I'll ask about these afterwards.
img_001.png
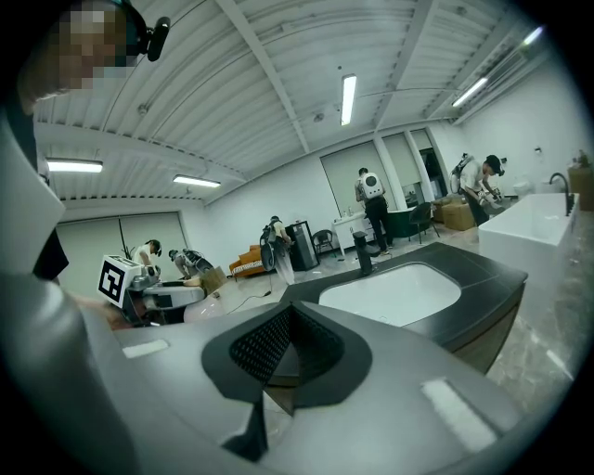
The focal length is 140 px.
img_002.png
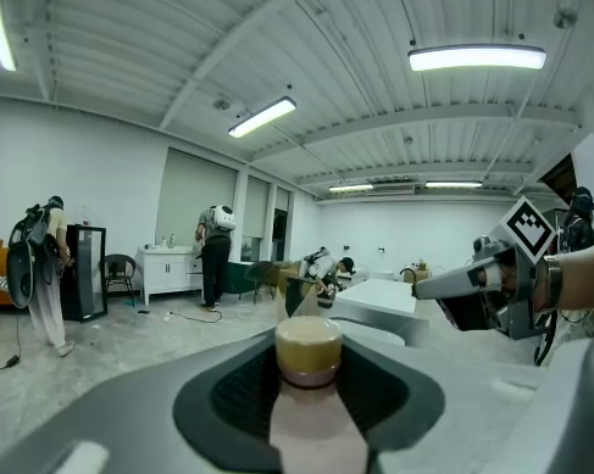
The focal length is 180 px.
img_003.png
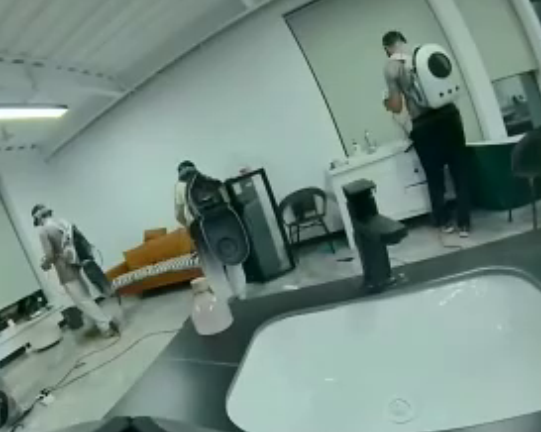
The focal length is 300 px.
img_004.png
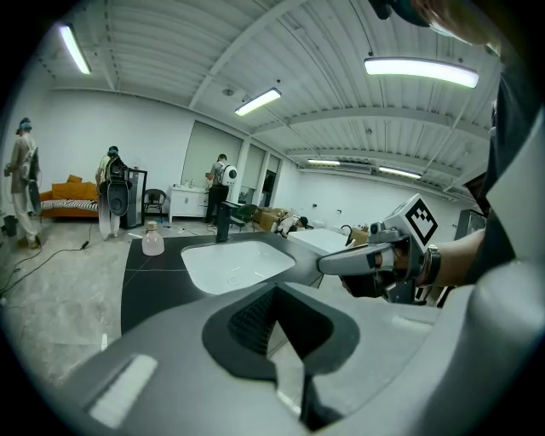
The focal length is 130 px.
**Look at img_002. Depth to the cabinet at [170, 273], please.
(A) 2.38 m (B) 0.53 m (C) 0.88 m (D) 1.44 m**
A

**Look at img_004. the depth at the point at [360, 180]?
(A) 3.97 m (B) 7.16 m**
A

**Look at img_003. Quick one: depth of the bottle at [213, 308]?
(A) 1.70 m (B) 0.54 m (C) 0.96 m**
B

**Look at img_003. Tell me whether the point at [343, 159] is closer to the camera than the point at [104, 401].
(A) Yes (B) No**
B

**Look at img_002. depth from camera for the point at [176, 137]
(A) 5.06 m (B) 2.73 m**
B

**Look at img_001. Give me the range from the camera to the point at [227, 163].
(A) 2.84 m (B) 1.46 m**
A

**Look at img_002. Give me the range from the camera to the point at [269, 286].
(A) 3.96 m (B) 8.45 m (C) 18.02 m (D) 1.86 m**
A

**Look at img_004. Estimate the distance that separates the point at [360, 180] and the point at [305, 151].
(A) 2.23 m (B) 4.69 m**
A

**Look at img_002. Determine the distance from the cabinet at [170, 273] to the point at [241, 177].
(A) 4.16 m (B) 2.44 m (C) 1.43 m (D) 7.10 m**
B

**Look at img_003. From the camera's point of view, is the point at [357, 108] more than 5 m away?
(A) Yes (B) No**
B

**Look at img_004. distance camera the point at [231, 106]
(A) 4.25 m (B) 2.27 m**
B

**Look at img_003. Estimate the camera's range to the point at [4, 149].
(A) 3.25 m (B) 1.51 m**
A

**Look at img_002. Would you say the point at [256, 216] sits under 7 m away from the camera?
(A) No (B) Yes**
B

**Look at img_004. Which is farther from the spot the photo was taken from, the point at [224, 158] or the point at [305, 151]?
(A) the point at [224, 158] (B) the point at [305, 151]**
B

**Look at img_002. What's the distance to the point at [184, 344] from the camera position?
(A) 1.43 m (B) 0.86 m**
A

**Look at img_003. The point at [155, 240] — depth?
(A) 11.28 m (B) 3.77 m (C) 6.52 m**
B

